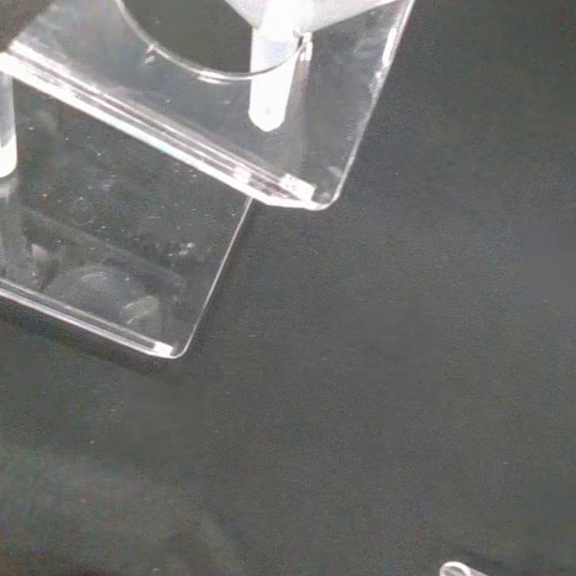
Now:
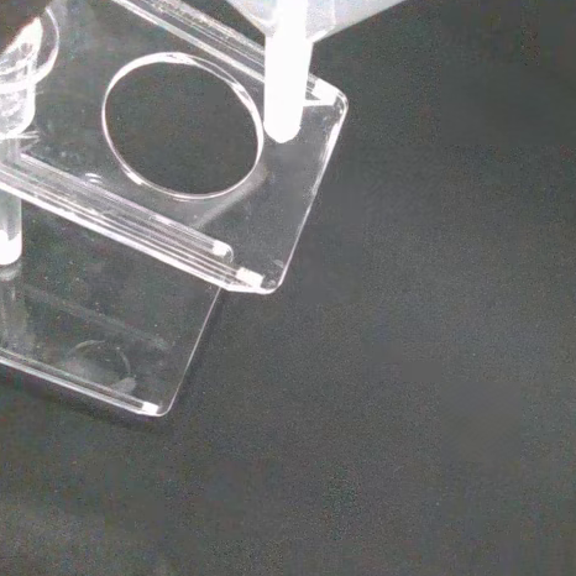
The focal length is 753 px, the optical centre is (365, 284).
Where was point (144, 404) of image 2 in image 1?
[155, 344]
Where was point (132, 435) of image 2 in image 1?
[145, 379]
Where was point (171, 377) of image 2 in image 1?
[187, 314]
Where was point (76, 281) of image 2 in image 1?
[79, 200]
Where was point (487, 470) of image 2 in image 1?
[539, 426]
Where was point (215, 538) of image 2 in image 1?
[238, 495]
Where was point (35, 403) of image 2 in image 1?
[33, 340]
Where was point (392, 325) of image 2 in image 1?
[437, 262]
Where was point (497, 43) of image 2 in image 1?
out of view
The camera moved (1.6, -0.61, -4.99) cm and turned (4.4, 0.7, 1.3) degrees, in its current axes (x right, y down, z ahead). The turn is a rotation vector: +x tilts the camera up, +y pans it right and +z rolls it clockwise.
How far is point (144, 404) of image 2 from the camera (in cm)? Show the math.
Match in image 1: (155, 344)
Lens distortion: small
Without the rotation = (155, 344) rotated by (-4.4, -0.7, -1.3) degrees = (145, 408)
Shift in y = 408 - 404 = 4 px, too small to triangulate
Depth: about 36.3 cm
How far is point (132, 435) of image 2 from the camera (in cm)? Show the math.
Match in image 1: (145, 379)
Lens distortion: small
Without the rotation = (145, 379) rotated by (-4.4, -0.7, -1.3) degrees = (135, 444)
Shift in y = 444 - 435 = 9 px, too small to triangulate
Depth: about 35.8 cm
